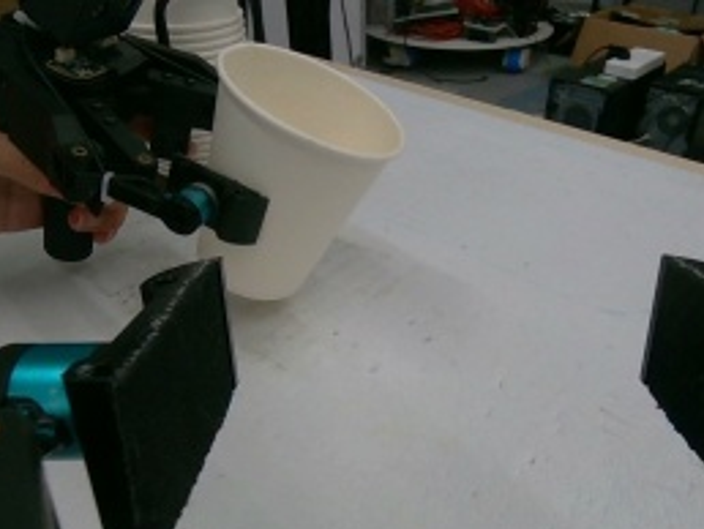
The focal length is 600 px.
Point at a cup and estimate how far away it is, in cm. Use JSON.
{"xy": [293, 164], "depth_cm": 23.0}
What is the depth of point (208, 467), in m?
0.223
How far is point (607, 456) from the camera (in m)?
0.229
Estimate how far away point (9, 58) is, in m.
0.229
